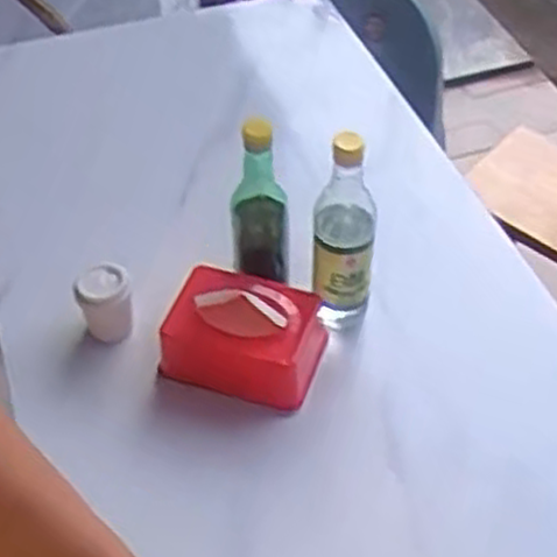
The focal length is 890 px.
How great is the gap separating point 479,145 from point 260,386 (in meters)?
1.45

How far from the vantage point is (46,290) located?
4.584 feet

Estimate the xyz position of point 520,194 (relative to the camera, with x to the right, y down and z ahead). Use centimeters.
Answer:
(42.1, -14.8, 152.5)

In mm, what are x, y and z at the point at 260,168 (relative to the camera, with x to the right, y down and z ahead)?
(-18, -114, 918)

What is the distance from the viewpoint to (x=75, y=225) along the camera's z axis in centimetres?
142.6

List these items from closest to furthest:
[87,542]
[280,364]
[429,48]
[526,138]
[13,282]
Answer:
[87,542] → [280,364] → [13,282] → [526,138] → [429,48]

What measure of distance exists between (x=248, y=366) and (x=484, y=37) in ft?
6.99

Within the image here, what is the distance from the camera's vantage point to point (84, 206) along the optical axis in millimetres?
1431

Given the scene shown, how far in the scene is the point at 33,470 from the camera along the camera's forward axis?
0.57m

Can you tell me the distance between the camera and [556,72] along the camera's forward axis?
8.444ft

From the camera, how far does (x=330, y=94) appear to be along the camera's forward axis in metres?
1.35

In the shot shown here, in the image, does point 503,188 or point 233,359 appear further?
point 503,188

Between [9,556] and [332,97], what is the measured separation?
91.5 cm

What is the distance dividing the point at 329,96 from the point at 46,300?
1.745 feet

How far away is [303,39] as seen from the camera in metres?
1.47

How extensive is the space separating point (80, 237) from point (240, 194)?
0.54 metres

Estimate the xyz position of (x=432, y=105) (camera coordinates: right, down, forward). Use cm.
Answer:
(37.6, -42.2, 213.5)

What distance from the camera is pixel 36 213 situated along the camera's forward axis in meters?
1.45

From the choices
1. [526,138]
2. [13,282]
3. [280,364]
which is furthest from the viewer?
[526,138]

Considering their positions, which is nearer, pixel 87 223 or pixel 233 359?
pixel 233 359

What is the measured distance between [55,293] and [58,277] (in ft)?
0.08

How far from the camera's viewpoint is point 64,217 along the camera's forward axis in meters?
1.43

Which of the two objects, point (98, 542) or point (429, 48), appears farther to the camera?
point (429, 48)
